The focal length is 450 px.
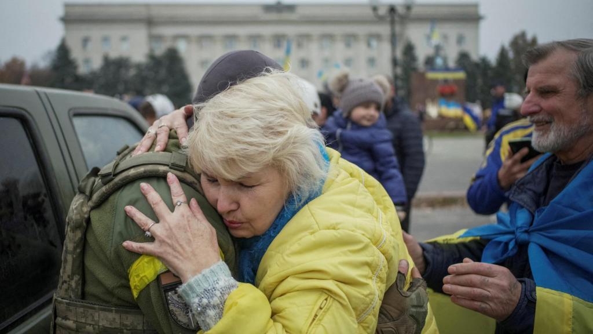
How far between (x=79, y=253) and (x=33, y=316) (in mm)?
549

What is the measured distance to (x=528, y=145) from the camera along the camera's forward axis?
262 centimetres

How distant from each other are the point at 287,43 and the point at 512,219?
7447 millimetres

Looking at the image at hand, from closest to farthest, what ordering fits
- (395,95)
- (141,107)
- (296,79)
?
1. (296,79)
2. (395,95)
3. (141,107)

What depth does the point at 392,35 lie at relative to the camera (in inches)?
724

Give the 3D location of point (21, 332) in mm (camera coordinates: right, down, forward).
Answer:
(-987, 594, 1627)

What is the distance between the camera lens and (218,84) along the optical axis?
1732 millimetres

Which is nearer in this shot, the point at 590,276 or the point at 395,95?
the point at 590,276

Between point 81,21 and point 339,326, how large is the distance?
78.9 meters

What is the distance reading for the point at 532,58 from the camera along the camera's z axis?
2.26m

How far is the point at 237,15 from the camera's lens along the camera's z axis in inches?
2938

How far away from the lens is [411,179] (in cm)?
482

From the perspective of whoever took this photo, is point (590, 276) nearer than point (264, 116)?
No

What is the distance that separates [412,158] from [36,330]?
3900mm

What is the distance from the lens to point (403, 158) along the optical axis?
493 cm

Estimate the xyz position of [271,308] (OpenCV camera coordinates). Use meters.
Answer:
(-0.07, 0.42, 1.34)

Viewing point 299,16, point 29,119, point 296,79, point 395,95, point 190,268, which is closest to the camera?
point 190,268

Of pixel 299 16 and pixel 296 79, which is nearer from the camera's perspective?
pixel 296 79

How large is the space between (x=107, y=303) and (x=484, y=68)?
5732 cm

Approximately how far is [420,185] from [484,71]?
4689cm

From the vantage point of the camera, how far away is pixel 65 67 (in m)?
46.2

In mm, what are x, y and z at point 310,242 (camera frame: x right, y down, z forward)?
(41, 228, 1366)

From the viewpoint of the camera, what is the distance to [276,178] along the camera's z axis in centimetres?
148
